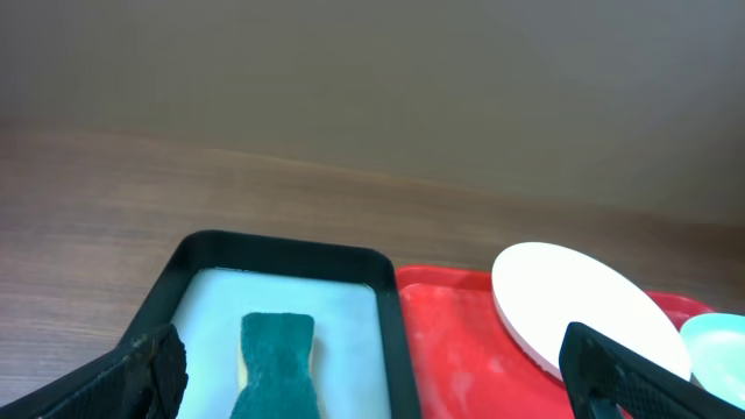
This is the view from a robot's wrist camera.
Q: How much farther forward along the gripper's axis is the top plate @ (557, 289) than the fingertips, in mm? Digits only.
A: 262
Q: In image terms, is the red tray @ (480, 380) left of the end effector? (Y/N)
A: N
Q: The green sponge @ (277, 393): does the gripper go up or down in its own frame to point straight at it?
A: down
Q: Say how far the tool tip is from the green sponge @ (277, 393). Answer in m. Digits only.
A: 0.17
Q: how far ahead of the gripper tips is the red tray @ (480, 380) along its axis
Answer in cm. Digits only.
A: 14
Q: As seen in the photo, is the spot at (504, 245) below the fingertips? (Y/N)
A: N
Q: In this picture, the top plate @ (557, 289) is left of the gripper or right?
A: right
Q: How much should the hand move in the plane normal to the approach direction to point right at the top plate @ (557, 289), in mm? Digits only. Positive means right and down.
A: 201, 187
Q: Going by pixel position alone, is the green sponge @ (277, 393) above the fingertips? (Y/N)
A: N
